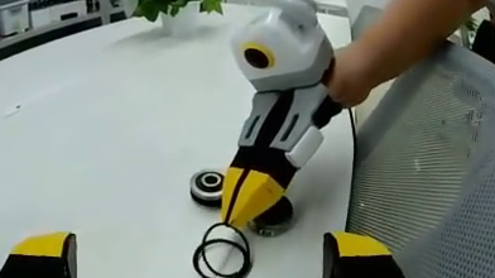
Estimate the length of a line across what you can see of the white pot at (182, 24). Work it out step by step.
Actual size ≈ 13.9 cm
Opposite edges: (164, 29), (199, 15)
Apparent size = √((199 − 164)² + (29 − 15)²) = 38 px
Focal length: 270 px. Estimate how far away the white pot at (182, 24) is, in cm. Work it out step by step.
Depth = focal length × actual size ÷ apparent size = 270 × 13.9 ÷ 38 = 98.8 cm
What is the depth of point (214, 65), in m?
0.63
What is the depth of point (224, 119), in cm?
40.7
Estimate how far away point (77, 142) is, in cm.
35.5
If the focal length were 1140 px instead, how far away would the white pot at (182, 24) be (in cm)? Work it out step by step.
Depth = focal length × actual size ÷ apparent size = 1140 × 13.9 ÷ 38 = 417.0 cm
